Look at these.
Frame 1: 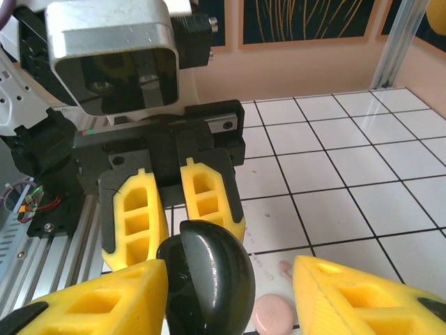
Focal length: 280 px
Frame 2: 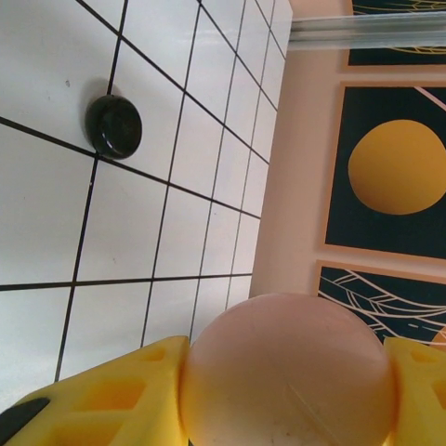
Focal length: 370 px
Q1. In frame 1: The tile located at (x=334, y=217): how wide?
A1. 94mm.

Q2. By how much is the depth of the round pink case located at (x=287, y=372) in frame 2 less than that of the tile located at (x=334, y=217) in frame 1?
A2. 359mm.

